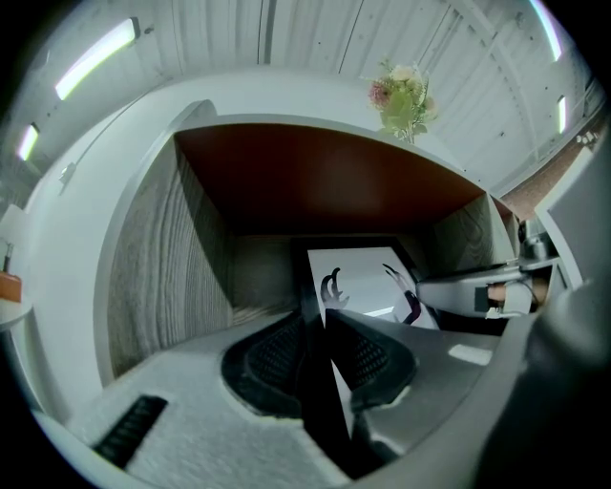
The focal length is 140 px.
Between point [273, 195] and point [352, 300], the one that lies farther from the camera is point [352, 300].
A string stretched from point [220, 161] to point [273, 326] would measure 0.10 meters.
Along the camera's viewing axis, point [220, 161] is 0.07 meters out.
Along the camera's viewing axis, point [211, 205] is 0.10 meters out.
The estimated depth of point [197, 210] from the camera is 0.08 meters.
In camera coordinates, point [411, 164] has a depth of 0.08 meters.
